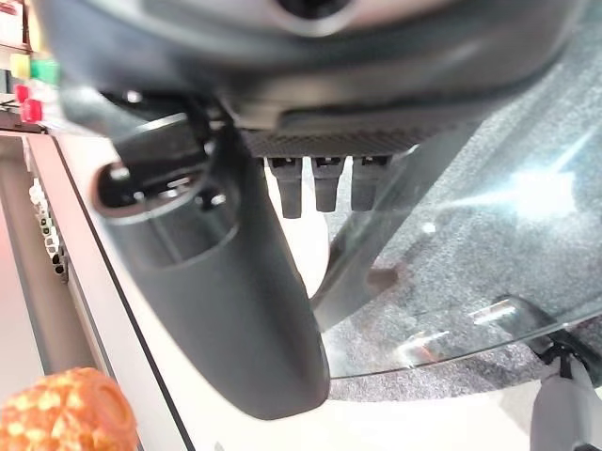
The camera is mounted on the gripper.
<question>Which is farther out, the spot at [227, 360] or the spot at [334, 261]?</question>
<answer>The spot at [334, 261] is further.</answer>
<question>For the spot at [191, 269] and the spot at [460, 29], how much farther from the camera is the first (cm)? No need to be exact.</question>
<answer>That's about 2cm.</answer>
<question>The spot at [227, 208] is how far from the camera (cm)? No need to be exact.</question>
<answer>I'd say 6cm.</answer>
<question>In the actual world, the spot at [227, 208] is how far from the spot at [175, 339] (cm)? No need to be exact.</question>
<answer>About 4cm.</answer>
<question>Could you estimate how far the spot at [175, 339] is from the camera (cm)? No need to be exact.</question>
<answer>8cm, roughly.</answer>
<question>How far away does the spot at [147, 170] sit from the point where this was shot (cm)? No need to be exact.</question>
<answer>Looks like 6cm.</answer>
